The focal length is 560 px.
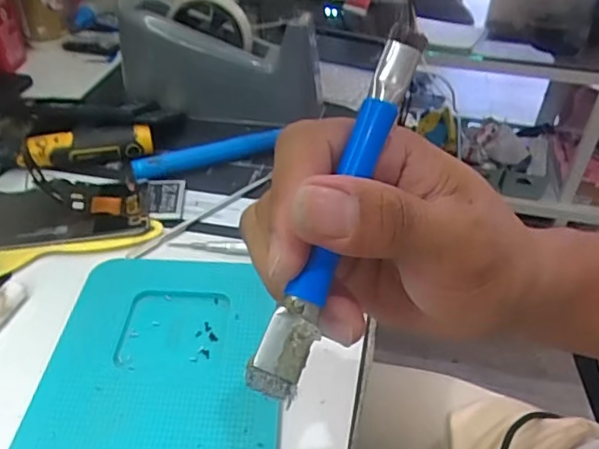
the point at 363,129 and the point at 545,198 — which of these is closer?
the point at 363,129

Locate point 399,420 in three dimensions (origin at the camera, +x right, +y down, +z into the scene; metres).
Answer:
(0.110, 0.215, 0.611)

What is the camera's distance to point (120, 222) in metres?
0.424

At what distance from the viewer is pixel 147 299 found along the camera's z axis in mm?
376

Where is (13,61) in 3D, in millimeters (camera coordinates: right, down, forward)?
(-323, -183, 629)

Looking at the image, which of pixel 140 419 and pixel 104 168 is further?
pixel 104 168

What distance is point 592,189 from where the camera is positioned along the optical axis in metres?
1.257

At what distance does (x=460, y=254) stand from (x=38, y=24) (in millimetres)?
630

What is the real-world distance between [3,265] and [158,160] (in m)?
0.146

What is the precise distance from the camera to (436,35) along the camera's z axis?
1.355 metres

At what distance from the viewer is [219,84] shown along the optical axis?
55.6 cm

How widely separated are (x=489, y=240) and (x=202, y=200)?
312 millimetres

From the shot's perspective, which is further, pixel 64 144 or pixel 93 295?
pixel 64 144

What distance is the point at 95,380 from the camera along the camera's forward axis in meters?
0.325

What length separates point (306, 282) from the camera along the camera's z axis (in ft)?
0.567

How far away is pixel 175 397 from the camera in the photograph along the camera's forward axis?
318mm

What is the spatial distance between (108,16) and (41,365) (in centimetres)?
49.4

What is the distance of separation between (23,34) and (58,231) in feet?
1.147

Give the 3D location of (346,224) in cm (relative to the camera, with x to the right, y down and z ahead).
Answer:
(1.4, 0.0, 16.6)

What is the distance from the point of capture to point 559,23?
1.260 m

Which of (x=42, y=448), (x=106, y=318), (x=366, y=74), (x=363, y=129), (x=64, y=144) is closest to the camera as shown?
(x=363, y=129)

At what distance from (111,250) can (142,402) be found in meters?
0.137

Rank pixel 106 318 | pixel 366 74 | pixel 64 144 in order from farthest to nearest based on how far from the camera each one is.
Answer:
pixel 366 74
pixel 64 144
pixel 106 318
